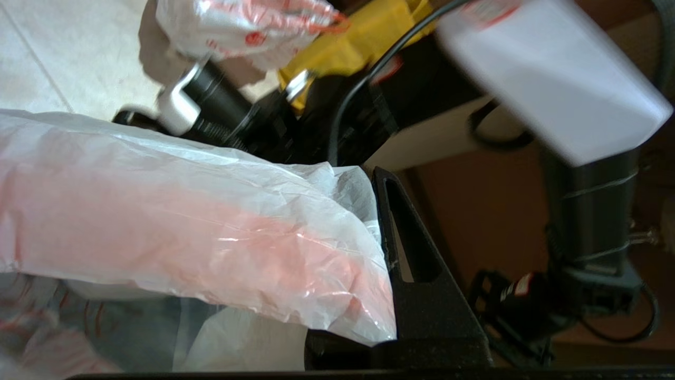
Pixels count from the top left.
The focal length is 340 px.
- farther from lens, the spot at pixel column 245, row 67 or the spot at pixel column 491, row 221: the spot at pixel column 491, row 221
- lens-to-spot at pixel column 473, row 171 distance: 108.9 centimeters
- spatial distance the spot at pixel column 473, row 171 to the spot at pixel column 491, row 221: 17.8 centimeters
